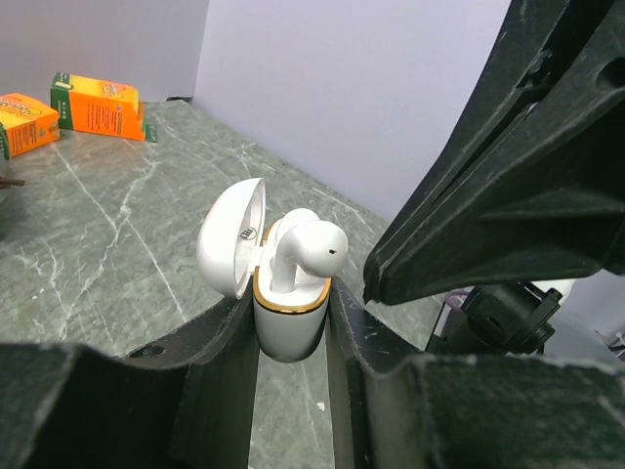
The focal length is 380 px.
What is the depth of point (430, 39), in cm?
62.9
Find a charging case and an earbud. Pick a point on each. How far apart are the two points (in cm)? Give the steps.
Charging case: at (235, 253), depth: about 10.7 cm
Earbud: at (315, 244), depth: about 9.6 cm
Difference across the image: about 2.2 cm
Depth difference = 10.7 - 9.6 = 1.1 cm
Distance = sqrt(difference across the image^2 + depth difference^2) = sqrt(2.2^2 + 1.1^2) = 2.5 cm
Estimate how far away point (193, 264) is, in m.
0.48
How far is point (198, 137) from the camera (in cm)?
76.1
